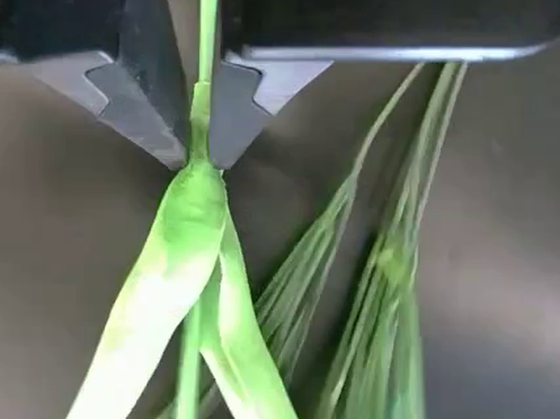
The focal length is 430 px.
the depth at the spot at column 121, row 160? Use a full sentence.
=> From where the picture was taken, the spot at column 121, row 160 is about 12.7 centimeters away.
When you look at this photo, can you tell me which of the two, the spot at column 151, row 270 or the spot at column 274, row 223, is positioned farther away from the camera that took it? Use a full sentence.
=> Measured from the camera, the farther of the spot at column 151, row 270 and the spot at column 274, row 223 is the spot at column 274, row 223.
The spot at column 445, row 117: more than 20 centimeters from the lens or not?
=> no
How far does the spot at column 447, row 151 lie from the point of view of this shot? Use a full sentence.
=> As far as I can tell, the spot at column 447, row 151 is 13.8 centimeters from the camera.
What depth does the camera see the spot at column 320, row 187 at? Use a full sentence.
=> The range from the camera to the spot at column 320, row 187 is 13.1 centimeters.
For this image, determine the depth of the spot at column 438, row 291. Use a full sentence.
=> The spot at column 438, row 291 is at a depth of 13.5 centimeters.
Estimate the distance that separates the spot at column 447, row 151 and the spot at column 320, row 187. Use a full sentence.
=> Between the spot at column 447, row 151 and the spot at column 320, row 187, the distance is 4.2 centimeters.
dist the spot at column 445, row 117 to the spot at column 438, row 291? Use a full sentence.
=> The estimated distance from the spot at column 438, row 291 to the spot at column 445, row 117 is 5.3 centimeters.
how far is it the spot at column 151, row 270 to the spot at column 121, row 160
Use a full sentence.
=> The distance of the spot at column 151, row 270 from the spot at column 121, row 160 is about 4.5 centimeters.
